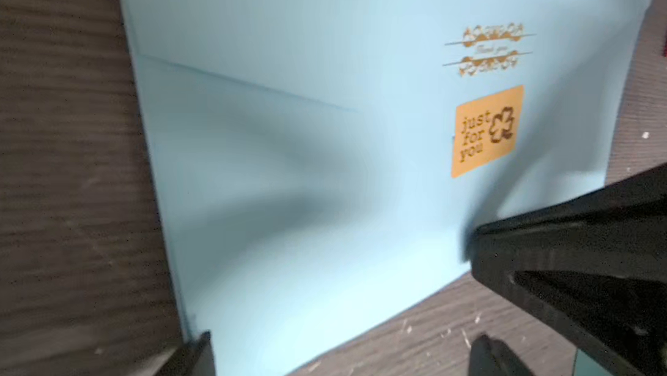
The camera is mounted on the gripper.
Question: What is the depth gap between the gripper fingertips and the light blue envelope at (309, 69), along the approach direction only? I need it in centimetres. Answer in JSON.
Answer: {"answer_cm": 3.8}

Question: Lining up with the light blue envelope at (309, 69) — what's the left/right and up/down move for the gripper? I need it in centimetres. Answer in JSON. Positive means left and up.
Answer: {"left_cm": 0.6, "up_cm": 5.5}

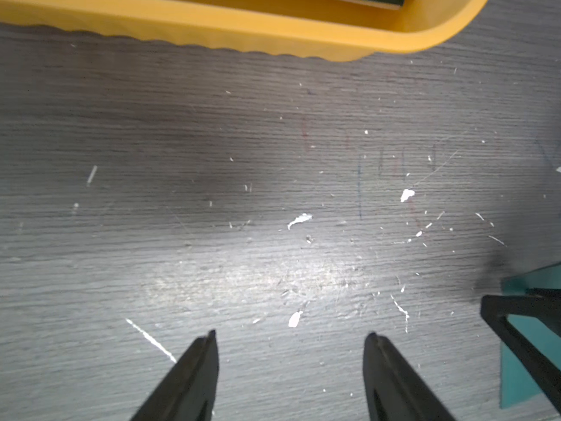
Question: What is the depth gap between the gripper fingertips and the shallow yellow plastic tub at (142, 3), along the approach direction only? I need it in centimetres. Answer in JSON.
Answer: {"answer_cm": 3.8}

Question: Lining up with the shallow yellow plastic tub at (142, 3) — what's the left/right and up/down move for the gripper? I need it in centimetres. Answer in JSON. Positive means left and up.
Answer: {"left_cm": 4.2, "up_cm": 9.7}

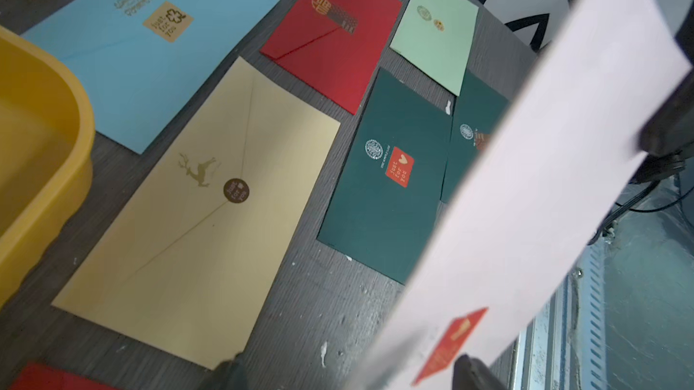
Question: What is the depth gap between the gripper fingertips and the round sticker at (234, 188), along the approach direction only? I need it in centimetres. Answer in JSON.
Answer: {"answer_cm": 16.5}

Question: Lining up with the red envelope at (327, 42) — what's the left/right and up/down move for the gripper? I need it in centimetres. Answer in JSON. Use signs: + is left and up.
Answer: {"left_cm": 1.6, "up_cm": 7.1}

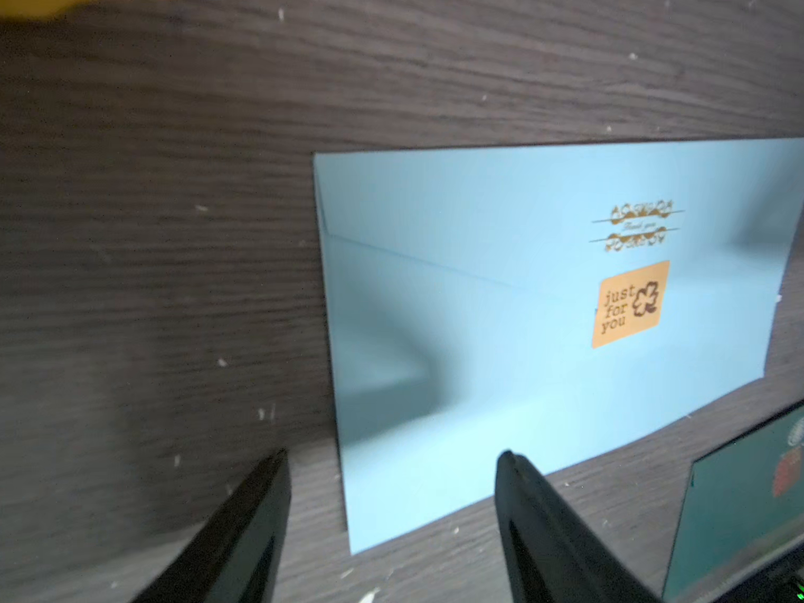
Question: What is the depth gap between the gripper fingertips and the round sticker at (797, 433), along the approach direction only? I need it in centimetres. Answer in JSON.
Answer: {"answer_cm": 9.9}

